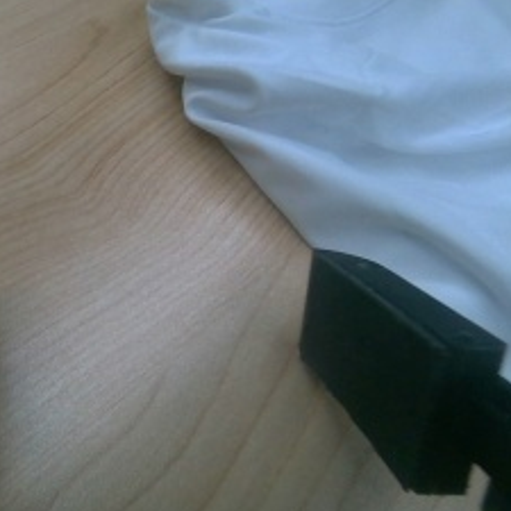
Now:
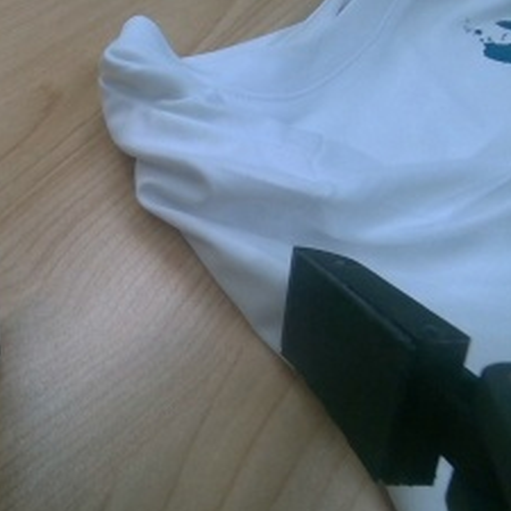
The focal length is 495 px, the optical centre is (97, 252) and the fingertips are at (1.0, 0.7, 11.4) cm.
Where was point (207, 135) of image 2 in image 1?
[258, 46]
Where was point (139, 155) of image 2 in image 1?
[187, 72]
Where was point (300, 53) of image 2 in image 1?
out of view
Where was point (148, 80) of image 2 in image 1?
out of view
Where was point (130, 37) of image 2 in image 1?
out of view
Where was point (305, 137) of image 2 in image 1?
[357, 48]
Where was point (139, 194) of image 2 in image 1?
[187, 110]
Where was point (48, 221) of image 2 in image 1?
[99, 139]
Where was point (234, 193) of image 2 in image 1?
[284, 97]
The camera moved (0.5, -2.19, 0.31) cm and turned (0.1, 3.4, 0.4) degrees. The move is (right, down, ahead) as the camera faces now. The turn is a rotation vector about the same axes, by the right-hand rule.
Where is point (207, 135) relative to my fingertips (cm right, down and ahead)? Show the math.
In image 1: (258, 46)
Lens distortion: small
With the camera's turn undone = (258, 46) rotated by (-0.1, -3.4, -0.4) degrees = (225, 50)
Shift in y = 50 - 135 = -85 px
Pixels from centre = 50 - 252 = -202 px
Depth = (focal length · move down - pixels from centre · move ahead) / shift = (495 · (-2.19) - (-202) · 0.31) / (-85) = (-1084.05 - (-62.62)) / (-85) = -1021.43 / (-85) = 12.0 cm
Right of the camera = (x - centre x) · depth / focal length = (207 - 97) · 12.0 / 495 = 2.7 cm
Down from the camera = (y - centre y) · depth / focal length = (135 - 252) · 12.0 / 495 = -2.8 cm
From the fingertips = (right, down, depth) - fingertips = (2.7, -2.8, 12.0) - (1.0, 0.7, 11.4) = (1.7, -3.5, 0.6) cm
Would the fingertips close on that exact spot? no
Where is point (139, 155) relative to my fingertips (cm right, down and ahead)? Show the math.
In image 1: (187, 72)
Lens distortion: small
With the camera's turn undone = (187, 72) rotated by (-0.1, -3.4, -0.4) degrees = (156, 74)
Shift in y = 74 - 155 = -81 px
Pixels from centre = 74 - 252 = -178 px
Depth = (focal length · move down - pixels from centre · move ahead) / shift = (495 · (-2.19) - (-178) · 0.31) / (-81) = (-1084.05 - (-55.18)) / (-81) = -1028.87 / (-81) = 12.7 cm
Right of the camera = (x - centre x) · depth / focal length = (139 - 97) · 12.7 / 495 = 1.1 cm
Down from the camera = (y - centre y) · depth / focal length = (155 - 252) · 12.7 / 495 = -2.5 cm
From the fingertips = (right, down, depth) - fingertips = (1.1, -2.5, 12.7) - (1.0, 0.7, 11.4) = (0.1, -3.2, 1.3) cm
Would the fingertips close on that exact spot? no
